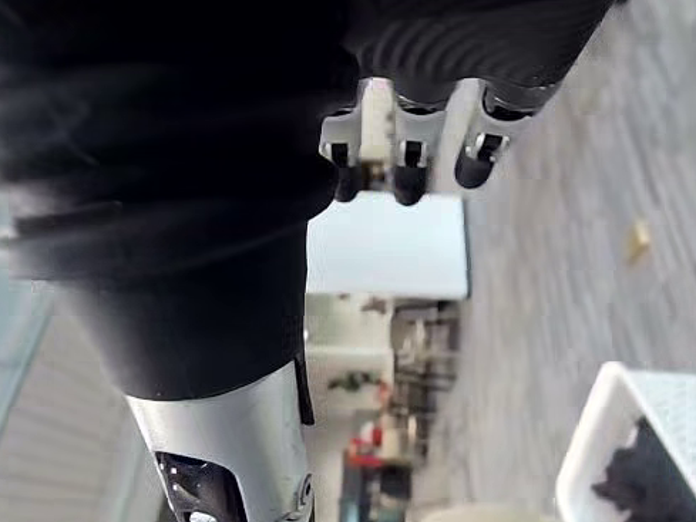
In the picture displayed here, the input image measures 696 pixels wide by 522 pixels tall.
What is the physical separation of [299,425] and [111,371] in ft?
0.09

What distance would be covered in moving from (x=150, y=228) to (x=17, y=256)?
1.5 cm

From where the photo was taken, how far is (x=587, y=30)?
8.2cm

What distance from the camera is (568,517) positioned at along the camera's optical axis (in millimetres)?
515

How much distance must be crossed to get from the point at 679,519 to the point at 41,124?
1.798 ft

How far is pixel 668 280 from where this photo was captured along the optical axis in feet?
3.74

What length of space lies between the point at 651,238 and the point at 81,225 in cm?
148.0

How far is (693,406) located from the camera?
14.93 inches

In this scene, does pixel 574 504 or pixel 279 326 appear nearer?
pixel 279 326

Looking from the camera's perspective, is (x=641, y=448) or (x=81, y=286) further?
(x=641, y=448)

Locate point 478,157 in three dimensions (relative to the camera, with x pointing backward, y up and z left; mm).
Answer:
(-166, 39, -49)

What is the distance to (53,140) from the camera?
4.2cm

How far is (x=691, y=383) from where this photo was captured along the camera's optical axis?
0.41 m

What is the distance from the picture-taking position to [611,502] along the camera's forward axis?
477 millimetres

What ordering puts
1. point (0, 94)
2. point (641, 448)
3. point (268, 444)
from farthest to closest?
point (641, 448)
point (268, 444)
point (0, 94)

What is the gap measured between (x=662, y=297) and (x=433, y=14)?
4.603 feet

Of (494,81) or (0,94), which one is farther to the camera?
(494,81)

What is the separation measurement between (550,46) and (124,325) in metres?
0.08

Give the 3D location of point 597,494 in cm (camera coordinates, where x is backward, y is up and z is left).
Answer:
(-49.2, -28.3, -30.3)

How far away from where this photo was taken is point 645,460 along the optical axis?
0.42 meters

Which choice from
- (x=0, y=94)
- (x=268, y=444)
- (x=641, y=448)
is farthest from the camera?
(x=641, y=448)

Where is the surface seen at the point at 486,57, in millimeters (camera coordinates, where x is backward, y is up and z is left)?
(-70, 31, -21)

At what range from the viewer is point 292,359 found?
59mm
